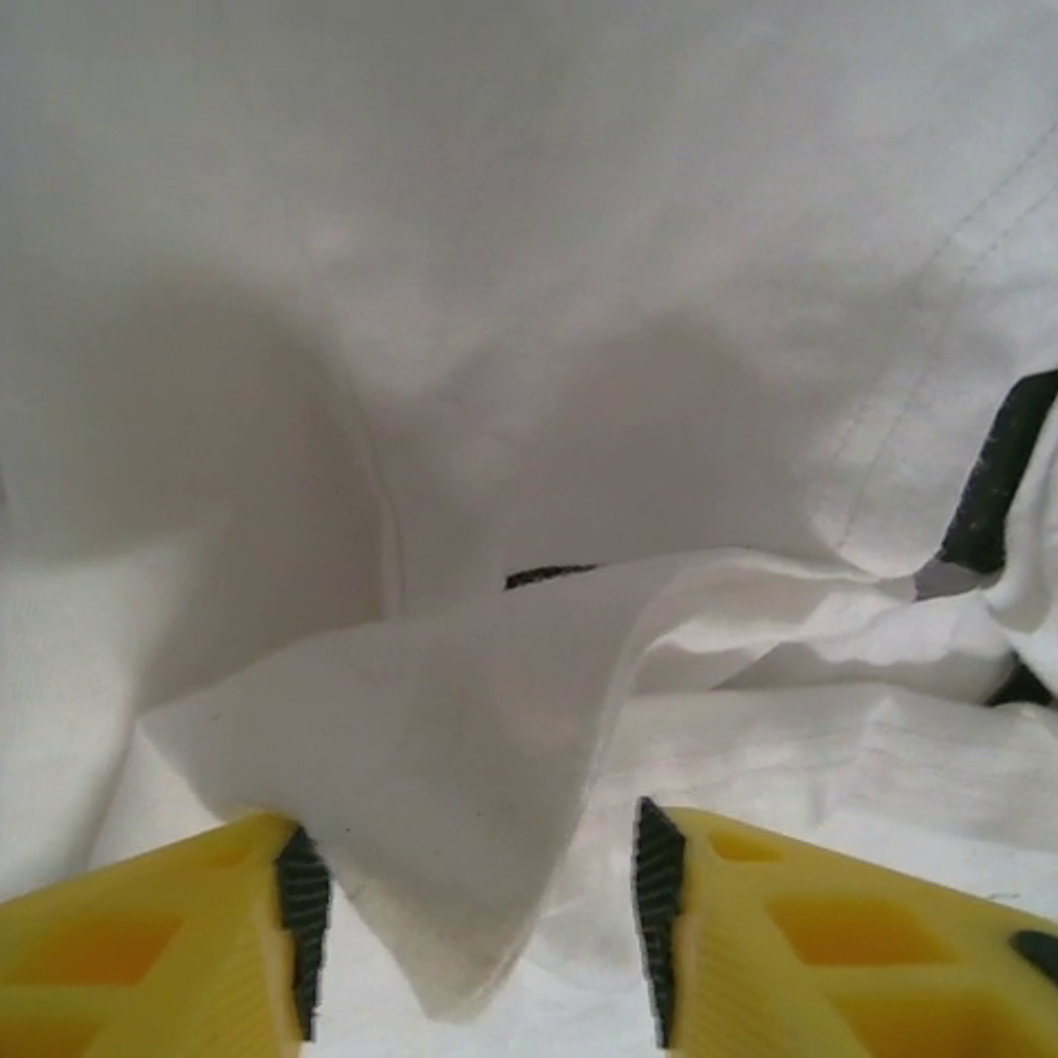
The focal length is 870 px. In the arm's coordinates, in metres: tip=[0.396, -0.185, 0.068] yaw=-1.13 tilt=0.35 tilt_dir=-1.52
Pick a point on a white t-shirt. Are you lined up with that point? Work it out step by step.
White t-shirt: at (424, 772)
Where the gripper would land: (480, 850)
Gap right in the picture ~ -0.003 m
Gap up in the picture ~ 0.003 m
Picture right, in the arm's axes = (cos(yaw), sin(yaw)) = (cos(-1.13), sin(-1.13)) = (0.427, -0.904)
Picture up, in the arm's axes = (-sin(yaw), cos(yaw)) = (0.904, 0.427)
Move = gap right * picture right + gap up * picture up = -0.003 * (0.427, -0.904) + 0.003 * (0.904, 0.427) = (0.001, 0.004) m
Target = tip + move = (0.396, -0.185) + (0.001, 0.004) = (0.397, -0.181) m
Distance to move = sqrt(0.001**2 + 0.004**2) = 0.004 m
Lined up (within 0.02 m)? 0.004 < 0.02, so yes
